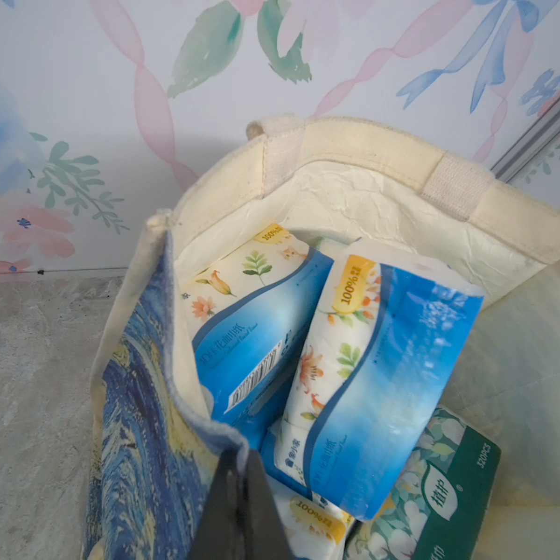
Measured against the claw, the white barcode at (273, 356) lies right.
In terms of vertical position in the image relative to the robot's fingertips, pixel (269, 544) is further down.
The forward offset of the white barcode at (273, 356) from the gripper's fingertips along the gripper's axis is 0.084 meters.
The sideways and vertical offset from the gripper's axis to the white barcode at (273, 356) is 0.019 meters right and 0.030 meters down.
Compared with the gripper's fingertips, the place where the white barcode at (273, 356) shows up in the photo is higher.
